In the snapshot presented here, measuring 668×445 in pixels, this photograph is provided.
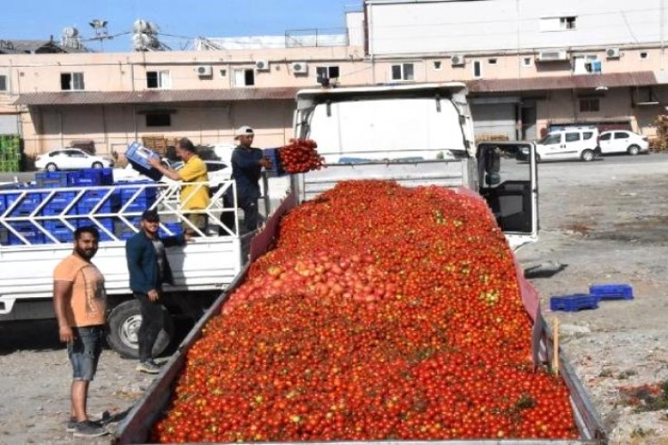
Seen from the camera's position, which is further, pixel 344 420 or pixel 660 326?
pixel 660 326

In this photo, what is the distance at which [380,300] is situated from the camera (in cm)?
735

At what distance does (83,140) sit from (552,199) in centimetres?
3291

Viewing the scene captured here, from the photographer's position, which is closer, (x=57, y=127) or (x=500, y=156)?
(x=500, y=156)

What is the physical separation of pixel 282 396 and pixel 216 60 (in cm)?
4722

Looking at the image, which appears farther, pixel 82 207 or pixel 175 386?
pixel 82 207

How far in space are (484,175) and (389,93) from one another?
5.51 ft

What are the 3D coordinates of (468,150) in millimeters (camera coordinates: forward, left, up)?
(12133, -1737, 923)

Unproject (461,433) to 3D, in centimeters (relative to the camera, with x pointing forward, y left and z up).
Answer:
(506, -69, -114)

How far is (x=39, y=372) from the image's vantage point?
9367 mm

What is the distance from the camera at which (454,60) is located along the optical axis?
51.7 meters

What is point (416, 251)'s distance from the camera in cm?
814

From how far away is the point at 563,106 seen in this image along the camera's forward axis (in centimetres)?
5250

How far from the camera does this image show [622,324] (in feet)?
34.2

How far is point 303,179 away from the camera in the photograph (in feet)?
37.6

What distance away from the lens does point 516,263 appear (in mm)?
7824

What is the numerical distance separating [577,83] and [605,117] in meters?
2.93

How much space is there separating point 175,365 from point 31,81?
4757 cm

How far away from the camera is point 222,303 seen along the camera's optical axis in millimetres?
7266

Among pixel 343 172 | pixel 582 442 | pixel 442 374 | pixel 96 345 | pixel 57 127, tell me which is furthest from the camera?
pixel 57 127

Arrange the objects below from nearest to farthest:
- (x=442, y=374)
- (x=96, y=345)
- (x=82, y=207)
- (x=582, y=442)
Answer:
(x=582, y=442) → (x=442, y=374) → (x=96, y=345) → (x=82, y=207)

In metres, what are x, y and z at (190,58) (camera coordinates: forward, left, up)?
(51.09, 7.80, 8.91)

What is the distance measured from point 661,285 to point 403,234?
16.9 feet
